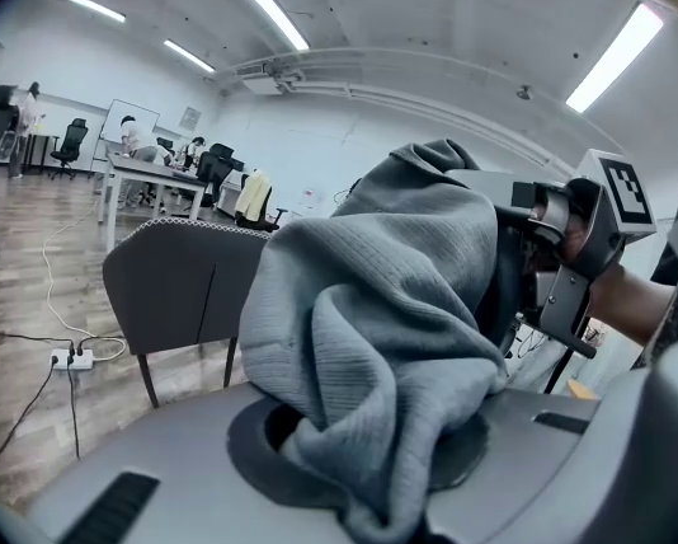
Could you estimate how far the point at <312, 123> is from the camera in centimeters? 295 centimeters.
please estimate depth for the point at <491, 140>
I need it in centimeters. 169 centimeters.
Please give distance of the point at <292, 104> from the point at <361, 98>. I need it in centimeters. 174 centimeters.
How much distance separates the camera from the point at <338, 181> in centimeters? 284 centimeters.
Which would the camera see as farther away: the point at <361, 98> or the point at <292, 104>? The point at <292, 104>.
